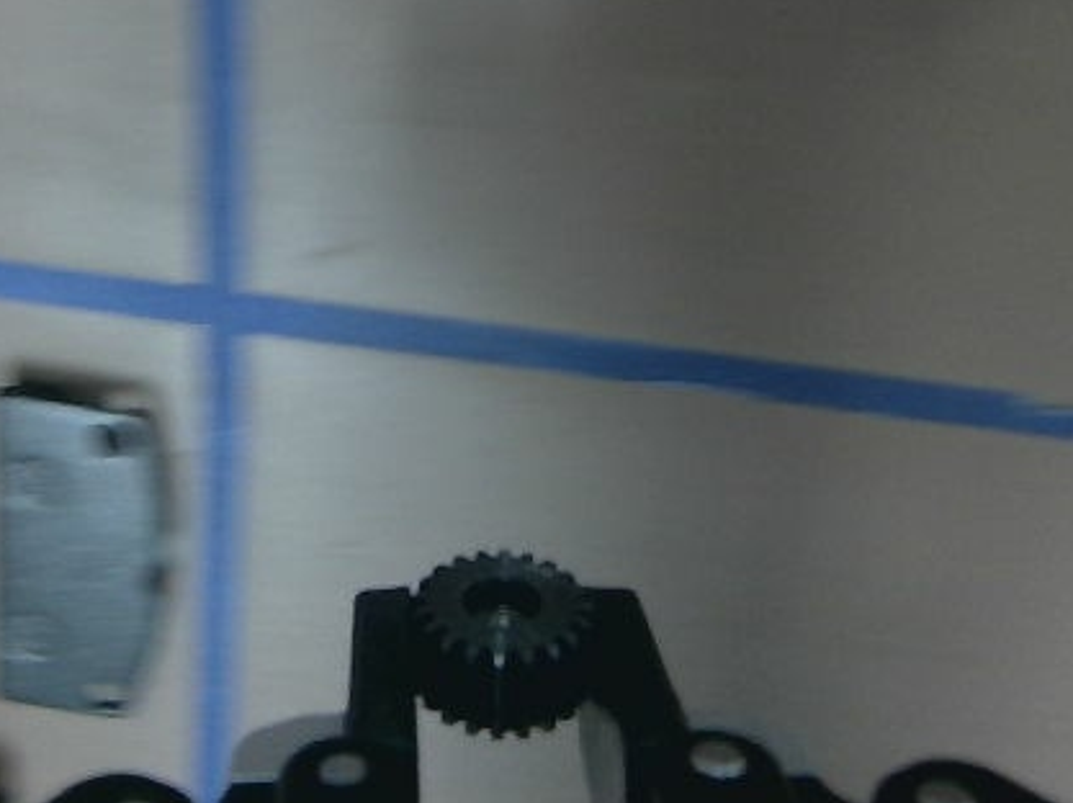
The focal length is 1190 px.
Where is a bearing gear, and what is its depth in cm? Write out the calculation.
Location: (503, 618)
Opposite edges: (503, 552), (503, 734)
Size in pixels = 734 - 552 = 182 px
Real size: about 2.3 cm
Distance from the camera = focal length * real size / size in pixels = 1190 * 2.3 / 182 = 15.0 cm
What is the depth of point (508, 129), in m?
0.25
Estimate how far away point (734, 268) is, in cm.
25.6
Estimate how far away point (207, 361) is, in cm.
27.3
